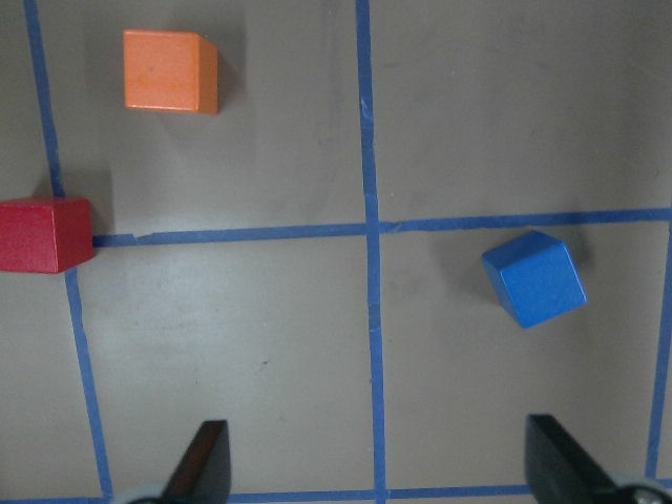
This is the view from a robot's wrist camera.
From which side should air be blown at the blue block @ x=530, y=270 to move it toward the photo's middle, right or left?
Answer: Right
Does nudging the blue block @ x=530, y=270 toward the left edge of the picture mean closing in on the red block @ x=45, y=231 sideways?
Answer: Yes
